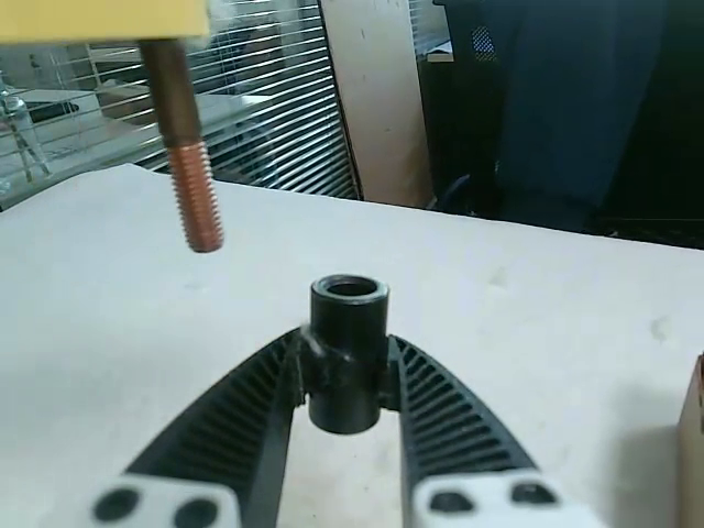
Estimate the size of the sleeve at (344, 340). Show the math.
True size ≈ 4.3 cm
Edge pixels: (344, 274), (344, 433)
Apparent size = 433 − 274 = 159 px
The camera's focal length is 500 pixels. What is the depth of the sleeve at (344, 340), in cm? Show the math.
Depth = focal length × true size ÷ apparent size = 500 × 4.3 ÷ 159 = 13.5 cm
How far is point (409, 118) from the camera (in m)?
1.29
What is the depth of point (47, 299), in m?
0.41
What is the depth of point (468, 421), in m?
0.10
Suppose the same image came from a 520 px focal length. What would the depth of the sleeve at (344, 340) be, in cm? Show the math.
Depth = focal length × true size ÷ apparent size = 520 × 4.3 ÷ 159 = 14.1 cm
